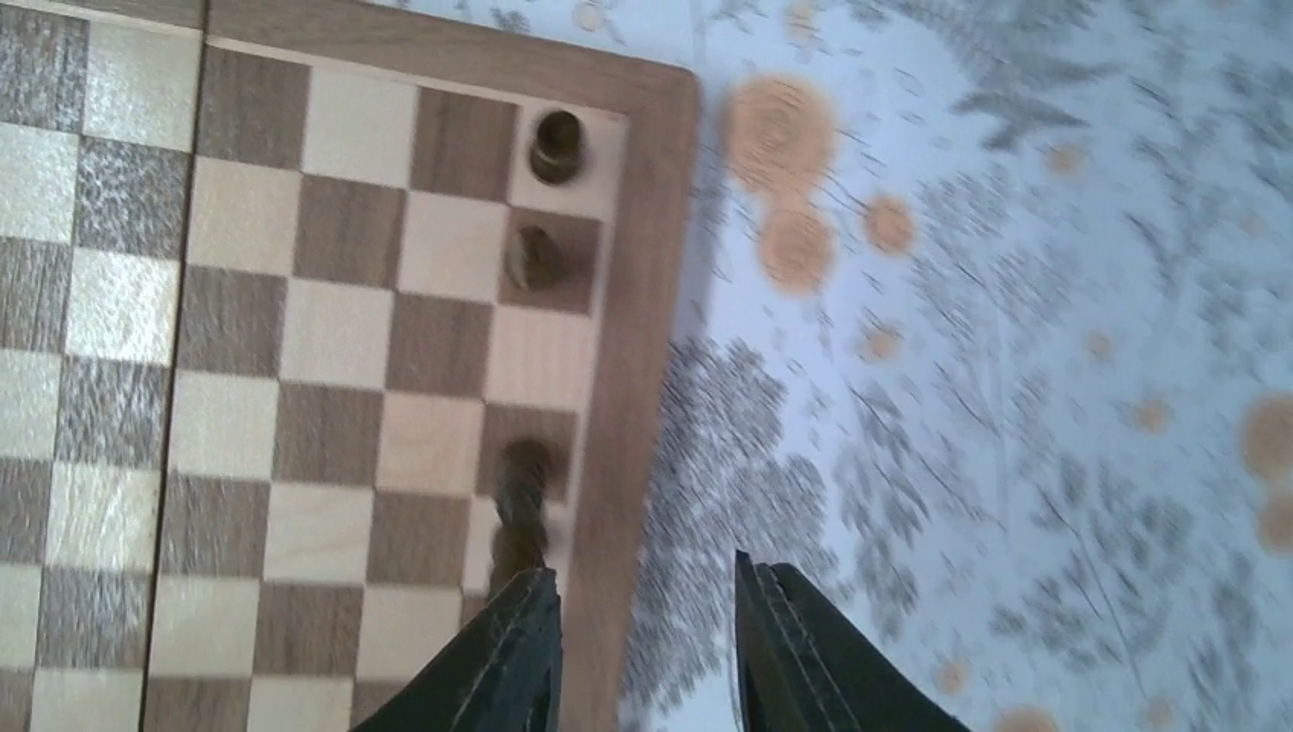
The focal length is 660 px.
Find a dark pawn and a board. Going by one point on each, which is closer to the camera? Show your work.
Dark pawn: pixel (558, 133), depth: about 17.3 cm
Board: pixel (284, 357), depth: about 19.3 cm
Comparison: 17.3 < 19.3
Closer to the camera: dark pawn
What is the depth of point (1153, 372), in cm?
27.6
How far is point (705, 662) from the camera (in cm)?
25.2
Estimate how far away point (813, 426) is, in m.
0.251
